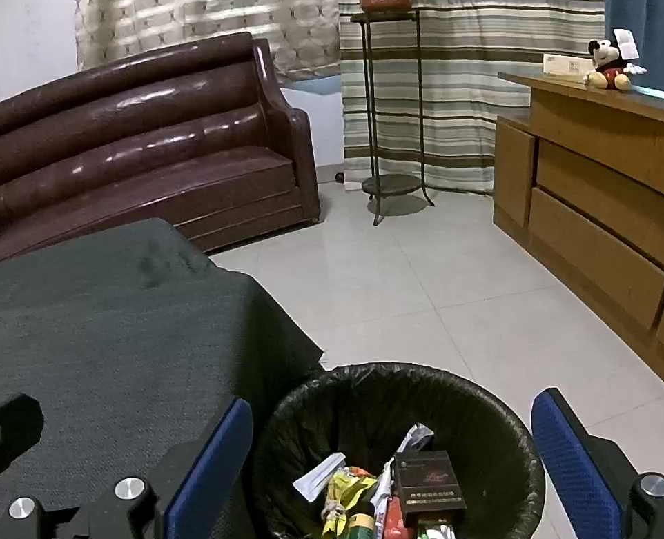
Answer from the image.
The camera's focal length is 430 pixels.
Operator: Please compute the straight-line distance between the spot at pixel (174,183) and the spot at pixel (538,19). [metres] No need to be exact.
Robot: 1.7 meters
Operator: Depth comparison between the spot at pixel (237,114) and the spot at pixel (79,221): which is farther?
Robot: The spot at pixel (237,114)
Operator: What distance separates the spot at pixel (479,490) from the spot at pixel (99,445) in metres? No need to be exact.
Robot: 0.3 meters
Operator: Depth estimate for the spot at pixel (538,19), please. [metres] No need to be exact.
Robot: 1.5 meters
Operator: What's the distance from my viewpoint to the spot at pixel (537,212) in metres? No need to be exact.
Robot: 1.4 meters
